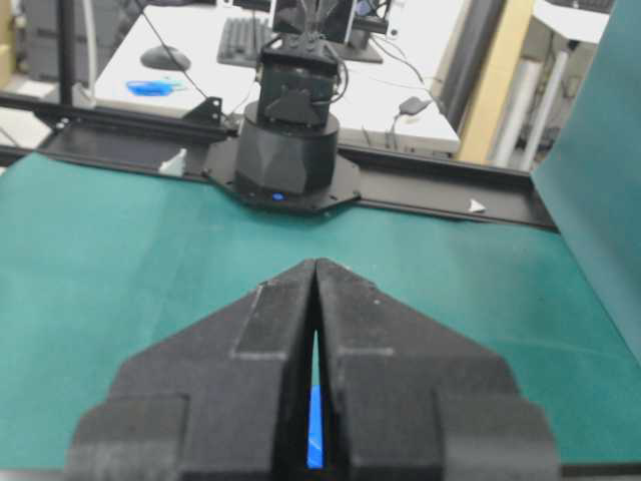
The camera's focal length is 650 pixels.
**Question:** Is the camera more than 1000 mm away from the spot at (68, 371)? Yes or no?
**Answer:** no

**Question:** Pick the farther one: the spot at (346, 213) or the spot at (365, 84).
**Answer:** the spot at (365, 84)

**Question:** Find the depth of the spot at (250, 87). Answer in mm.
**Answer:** 1230 mm

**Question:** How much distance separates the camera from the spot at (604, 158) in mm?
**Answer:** 770 mm

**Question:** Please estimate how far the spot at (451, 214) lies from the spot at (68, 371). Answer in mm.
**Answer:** 539 mm

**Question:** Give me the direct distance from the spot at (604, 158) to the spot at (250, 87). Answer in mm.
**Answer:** 683 mm

